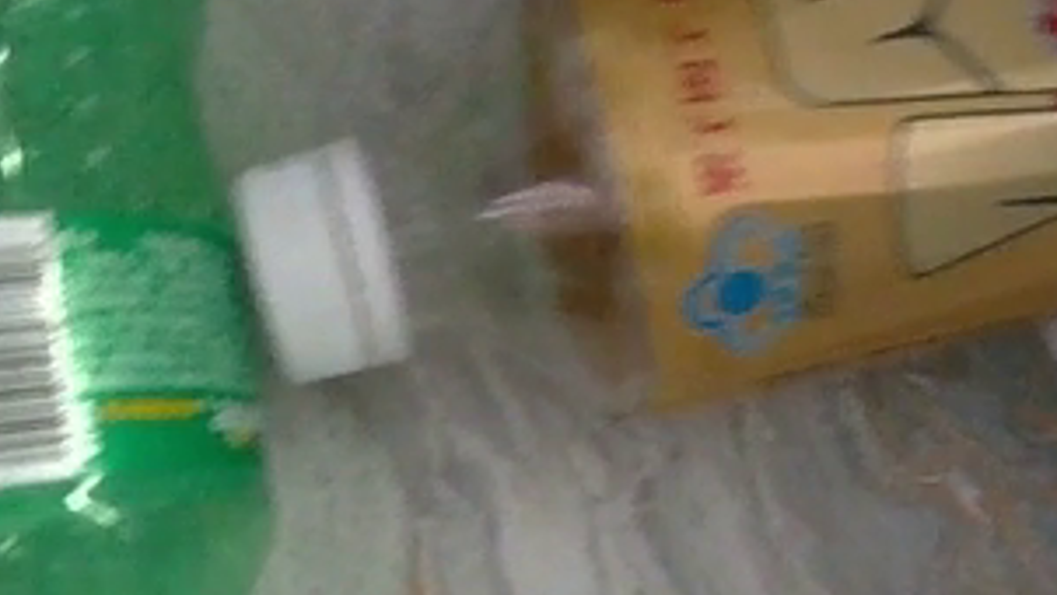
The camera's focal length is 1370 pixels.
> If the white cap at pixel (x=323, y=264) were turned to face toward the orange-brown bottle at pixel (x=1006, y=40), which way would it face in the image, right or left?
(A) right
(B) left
A
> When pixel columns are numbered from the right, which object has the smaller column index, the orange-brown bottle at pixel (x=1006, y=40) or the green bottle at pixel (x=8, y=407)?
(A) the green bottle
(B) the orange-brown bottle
B
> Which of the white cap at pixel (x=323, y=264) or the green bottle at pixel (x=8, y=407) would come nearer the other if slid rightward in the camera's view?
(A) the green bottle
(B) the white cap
A
